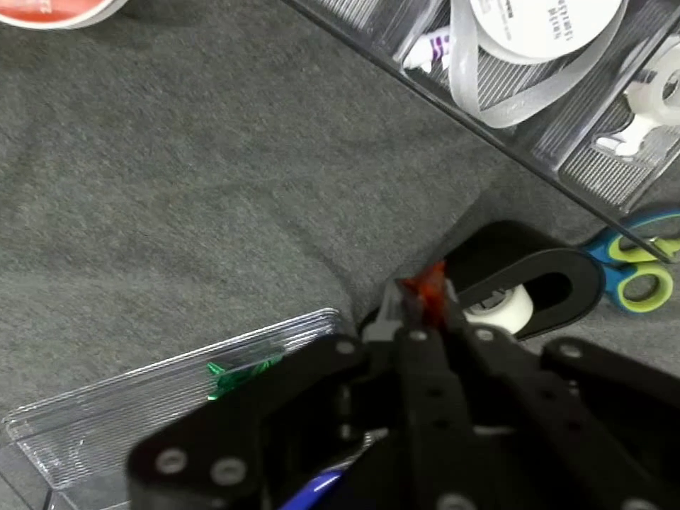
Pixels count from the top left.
| depth at the shiny red bow at [432, 282] | 16.2 centimetres. |
| the shiny red bow at [432, 282] to the spot at [504, 434] straight line | 6.9 centimetres. |
| the spot at [104, 66] distance from lens | 27.8 centimetres. |
